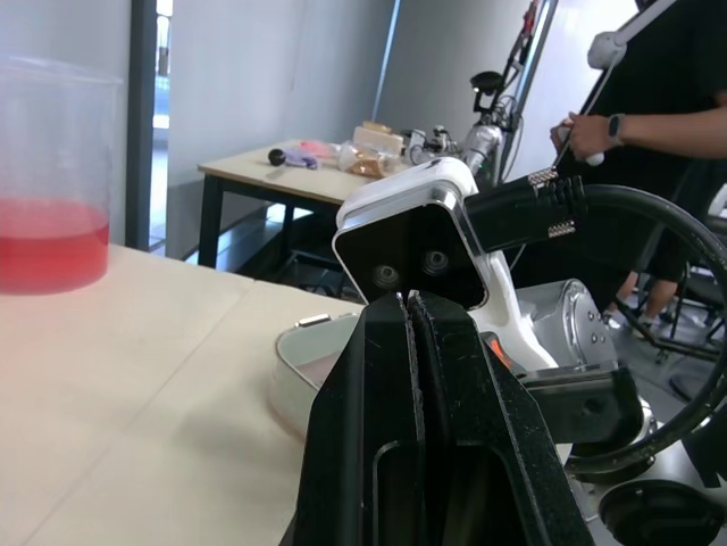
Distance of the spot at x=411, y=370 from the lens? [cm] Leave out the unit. 6.7
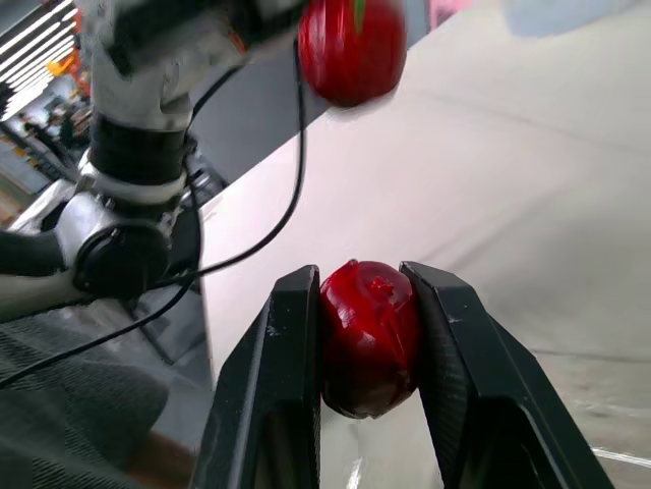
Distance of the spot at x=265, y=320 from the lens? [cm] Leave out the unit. 7.0
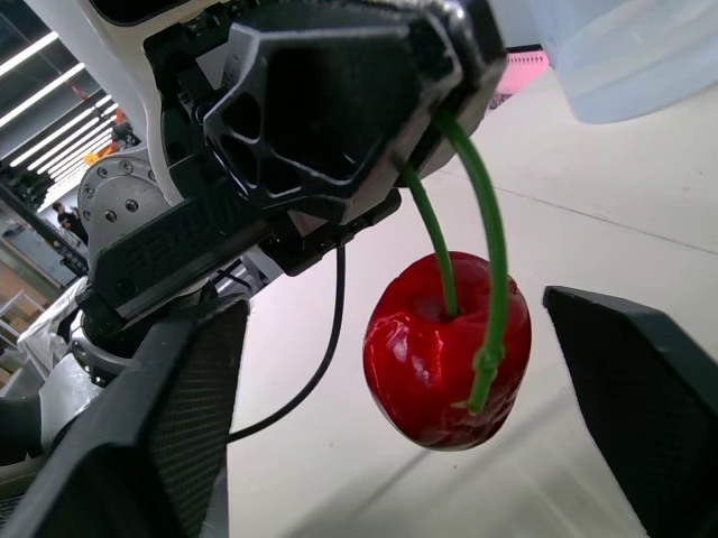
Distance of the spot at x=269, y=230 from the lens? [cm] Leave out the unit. 10.8
